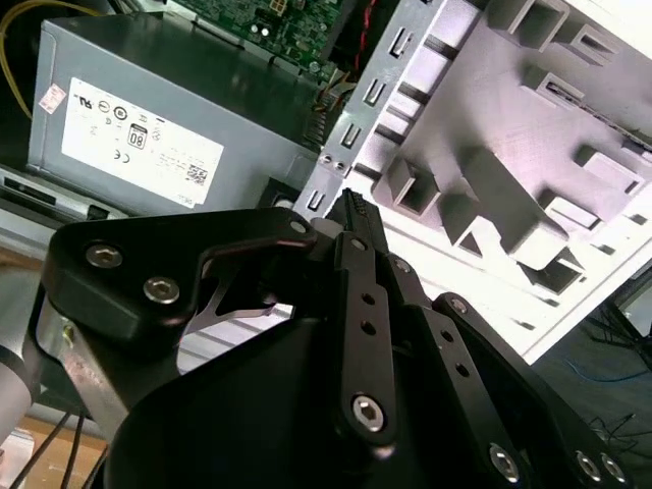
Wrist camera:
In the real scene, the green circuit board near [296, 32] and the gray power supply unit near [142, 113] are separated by 15.7 cm, point to point.
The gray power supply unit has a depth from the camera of 19.9 cm.
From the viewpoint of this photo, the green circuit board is 30.3 cm away.
